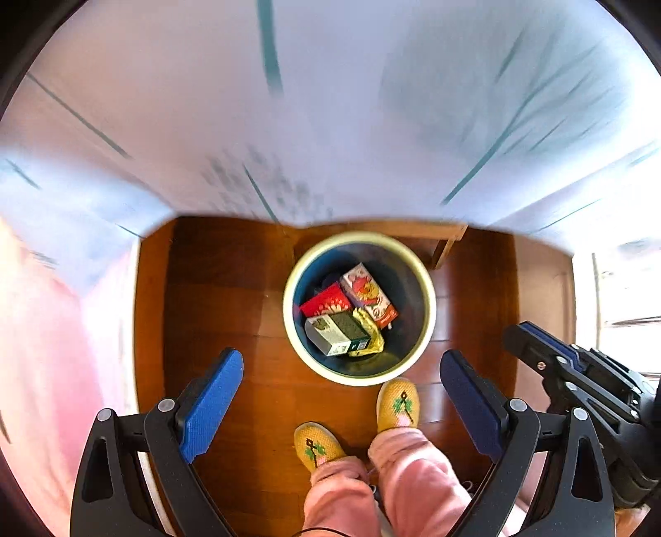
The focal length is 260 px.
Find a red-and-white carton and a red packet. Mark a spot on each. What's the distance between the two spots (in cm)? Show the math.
Red-and-white carton: at (369, 295), depth ≈ 47.5 cm
Red packet: at (326, 299), depth ≈ 45.1 cm
Offset in the image plane ≈ 8.0 cm
Depth offset = 47.5 - 45.1 = 2.4 cm
Straight-line distance = sqrt(offset in the image plane^2 + depth offset^2) = sqrt(8.0^2 + 2.4^2) = 8.4 cm
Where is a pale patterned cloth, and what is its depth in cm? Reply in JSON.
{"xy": [330, 103], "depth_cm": 6.2}
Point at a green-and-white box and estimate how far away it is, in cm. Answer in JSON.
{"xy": [337, 332], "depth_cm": 43.3}
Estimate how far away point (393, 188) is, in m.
0.117
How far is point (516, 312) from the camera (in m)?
0.613
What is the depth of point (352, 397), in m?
0.597
